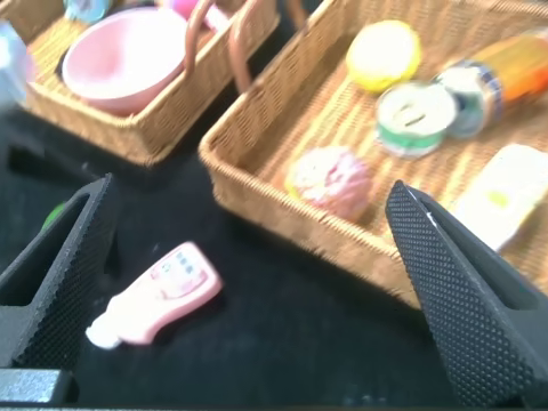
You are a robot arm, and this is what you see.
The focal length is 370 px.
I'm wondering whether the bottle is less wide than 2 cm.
No
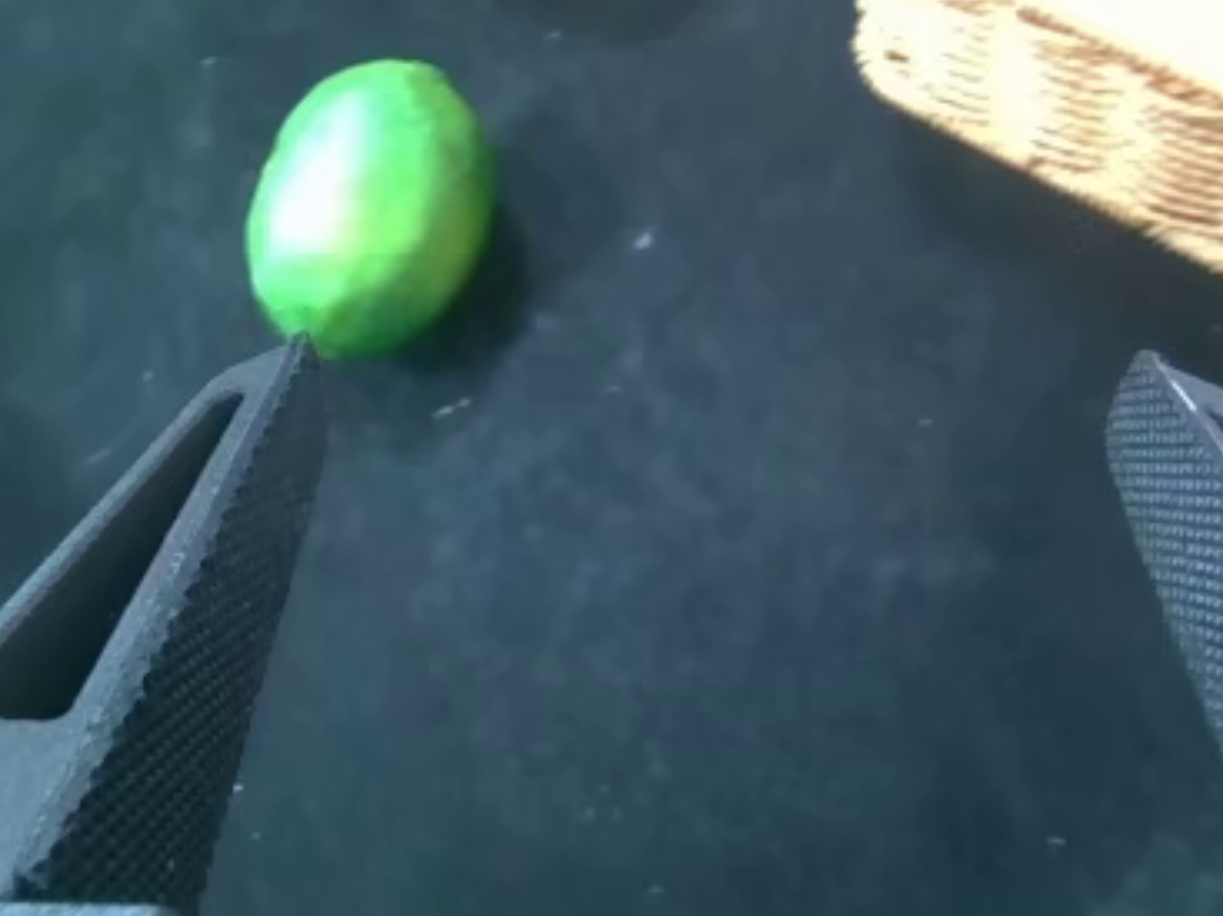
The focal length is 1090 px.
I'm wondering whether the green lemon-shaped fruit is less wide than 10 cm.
Yes
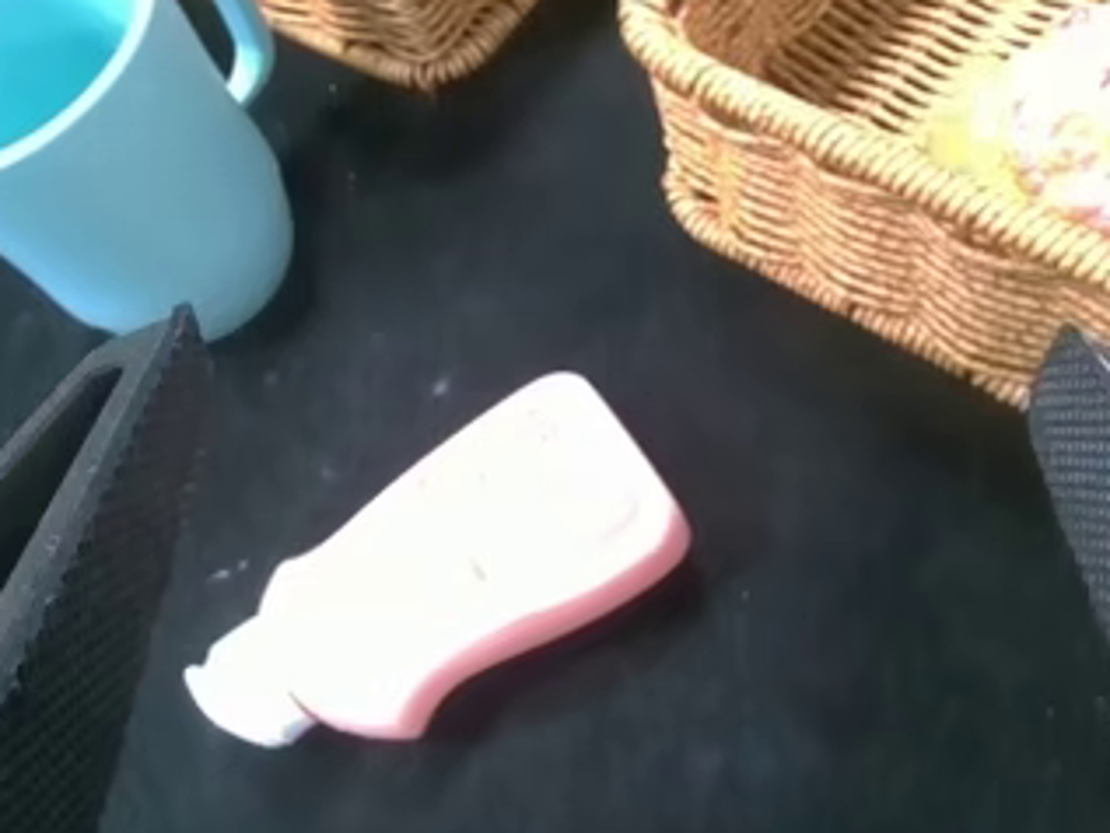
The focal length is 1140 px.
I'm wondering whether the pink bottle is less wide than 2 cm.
No
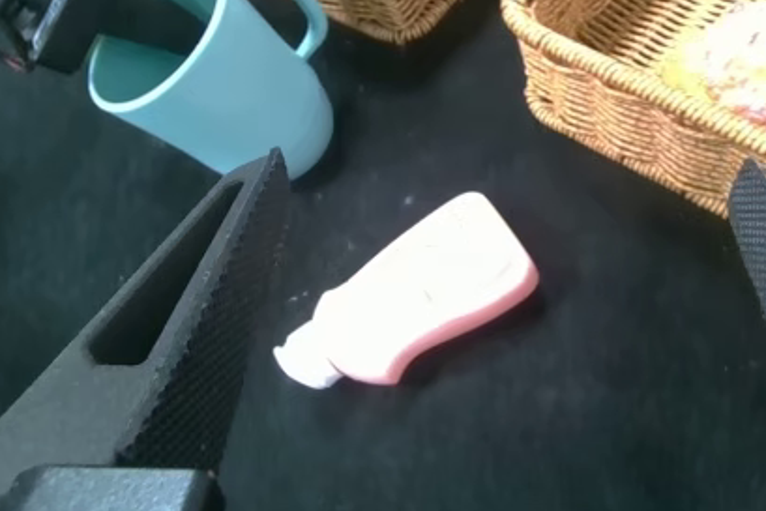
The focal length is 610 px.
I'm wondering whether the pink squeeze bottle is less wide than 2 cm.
No
